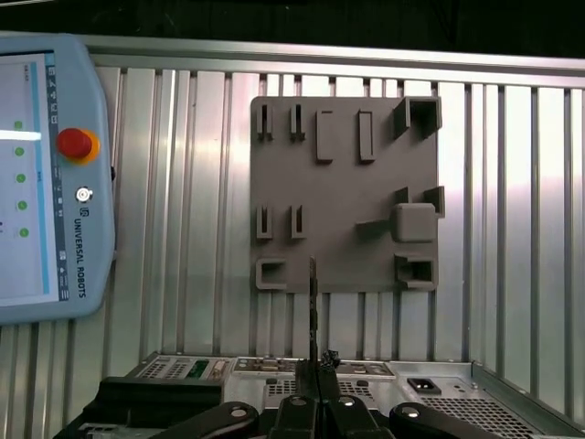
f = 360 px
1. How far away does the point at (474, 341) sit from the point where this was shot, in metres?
~0.400 metres
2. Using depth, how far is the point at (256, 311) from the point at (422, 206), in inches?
~8.6 inches
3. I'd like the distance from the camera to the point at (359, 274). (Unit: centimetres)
~39.7 centimetres
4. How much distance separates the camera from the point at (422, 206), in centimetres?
~26.3 centimetres
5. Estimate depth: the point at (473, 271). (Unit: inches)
~15.9 inches
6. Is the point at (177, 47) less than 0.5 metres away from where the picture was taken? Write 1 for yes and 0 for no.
1
